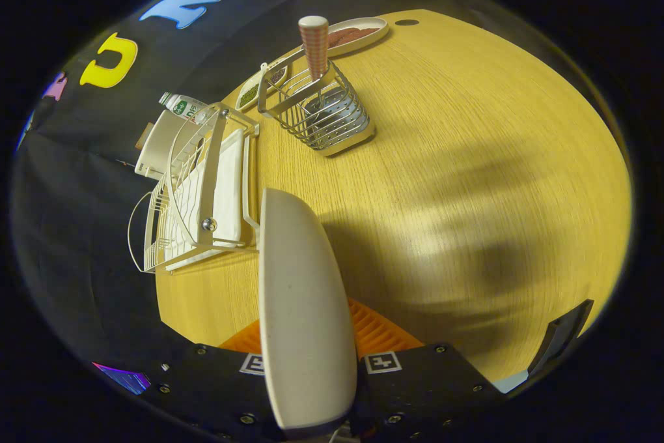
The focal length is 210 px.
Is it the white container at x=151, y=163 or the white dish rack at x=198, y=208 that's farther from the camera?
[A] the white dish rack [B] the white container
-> B
